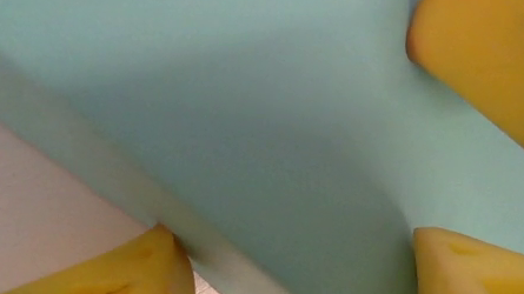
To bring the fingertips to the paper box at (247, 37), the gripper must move 9 mm to the left, 46 mm up and 1 mm forward.
